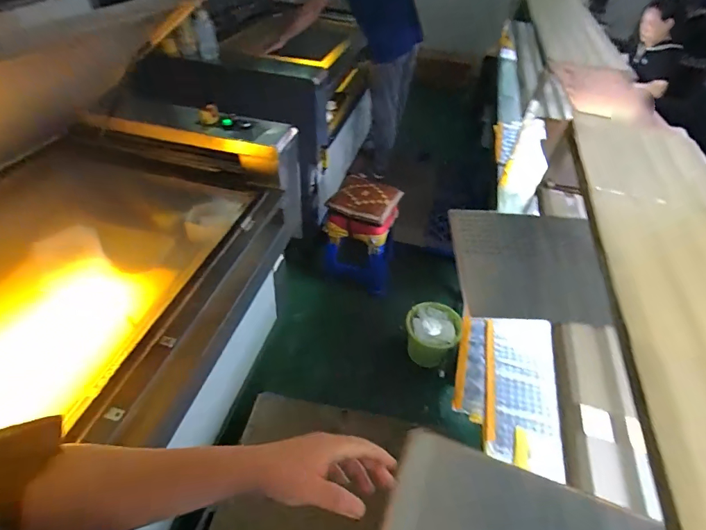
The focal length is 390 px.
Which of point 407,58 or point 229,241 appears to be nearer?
point 229,241

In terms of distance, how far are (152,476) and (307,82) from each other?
164.2 centimetres

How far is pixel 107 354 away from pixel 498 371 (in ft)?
3.828

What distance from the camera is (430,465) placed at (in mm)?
603

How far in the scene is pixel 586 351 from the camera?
0.730 m

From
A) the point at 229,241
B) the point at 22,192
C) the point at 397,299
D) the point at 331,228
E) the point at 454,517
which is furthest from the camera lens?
the point at 397,299

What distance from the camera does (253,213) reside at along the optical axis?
1.169m

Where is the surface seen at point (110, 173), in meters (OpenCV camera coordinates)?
(-0.762, -0.288, 1.252)

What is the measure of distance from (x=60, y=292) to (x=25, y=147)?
0.426 metres

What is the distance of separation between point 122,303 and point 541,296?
47.79 inches

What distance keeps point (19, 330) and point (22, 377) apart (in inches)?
5.59

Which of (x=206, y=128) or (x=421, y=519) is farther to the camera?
(x=206, y=128)

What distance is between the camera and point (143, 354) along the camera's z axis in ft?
2.695

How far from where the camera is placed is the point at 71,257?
4.043ft

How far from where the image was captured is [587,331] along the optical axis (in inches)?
29.06

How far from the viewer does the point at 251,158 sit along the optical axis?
1.253 meters

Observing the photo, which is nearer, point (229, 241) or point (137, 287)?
point (229, 241)

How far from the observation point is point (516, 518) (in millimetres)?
545

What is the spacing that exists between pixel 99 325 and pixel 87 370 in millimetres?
139

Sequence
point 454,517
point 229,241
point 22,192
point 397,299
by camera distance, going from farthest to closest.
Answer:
point 397,299
point 22,192
point 229,241
point 454,517

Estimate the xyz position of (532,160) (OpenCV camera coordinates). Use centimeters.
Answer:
(71.1, -41.5, 152.9)

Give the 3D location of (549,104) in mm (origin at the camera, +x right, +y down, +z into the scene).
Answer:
(771, -628, 1516)

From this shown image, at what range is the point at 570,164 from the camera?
1092 millimetres
